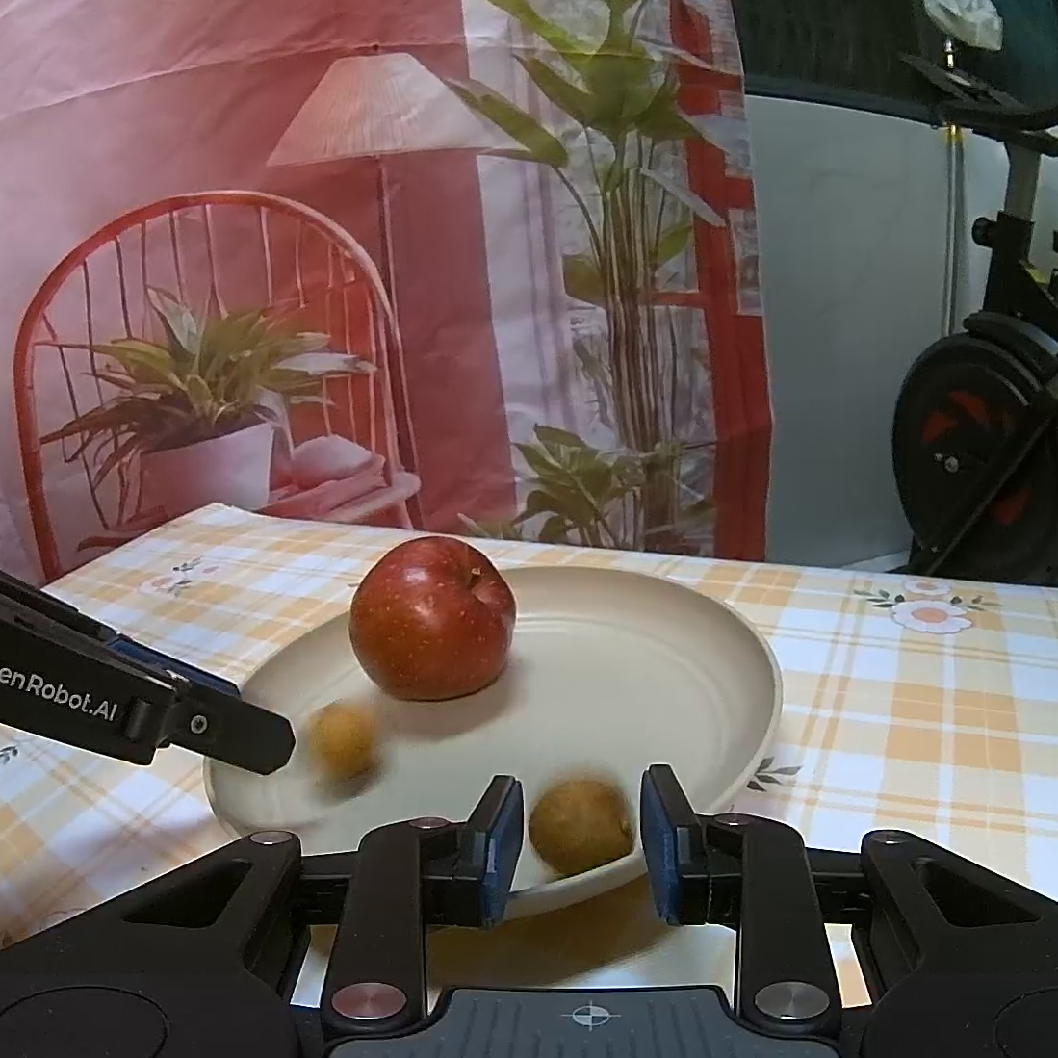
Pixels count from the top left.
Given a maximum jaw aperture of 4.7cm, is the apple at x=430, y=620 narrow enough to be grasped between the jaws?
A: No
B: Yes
A

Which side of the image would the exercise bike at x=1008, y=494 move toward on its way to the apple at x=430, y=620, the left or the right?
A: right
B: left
B

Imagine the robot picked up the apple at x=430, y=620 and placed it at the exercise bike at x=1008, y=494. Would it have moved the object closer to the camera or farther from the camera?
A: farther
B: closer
A

